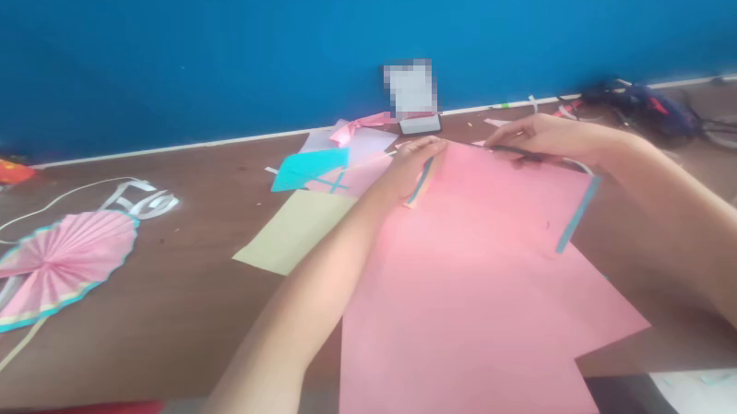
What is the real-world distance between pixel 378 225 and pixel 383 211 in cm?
2.6

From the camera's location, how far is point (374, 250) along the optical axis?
39.7 centimetres

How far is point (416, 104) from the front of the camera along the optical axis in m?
0.475

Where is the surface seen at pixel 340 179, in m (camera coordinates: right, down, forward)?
(-0.046, -0.061, 0.494)

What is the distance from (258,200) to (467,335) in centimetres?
39.1

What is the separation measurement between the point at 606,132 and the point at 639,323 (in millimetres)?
242

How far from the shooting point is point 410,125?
0.493m

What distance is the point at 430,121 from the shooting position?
476 millimetres

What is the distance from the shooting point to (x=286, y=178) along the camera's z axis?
53.1 cm

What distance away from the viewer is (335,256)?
1.158 feet

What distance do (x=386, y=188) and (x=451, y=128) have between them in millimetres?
215

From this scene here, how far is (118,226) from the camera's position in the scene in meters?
0.569

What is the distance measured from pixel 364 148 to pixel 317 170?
0.314 ft

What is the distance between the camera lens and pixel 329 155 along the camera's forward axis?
21.31 inches

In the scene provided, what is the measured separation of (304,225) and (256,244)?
0.069 metres

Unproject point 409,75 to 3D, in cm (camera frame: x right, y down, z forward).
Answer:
(6.6, -30.2, 45.2)

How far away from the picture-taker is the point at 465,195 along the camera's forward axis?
38.8 centimetres

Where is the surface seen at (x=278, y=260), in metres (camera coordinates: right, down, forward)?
(-0.112, 0.085, 0.434)
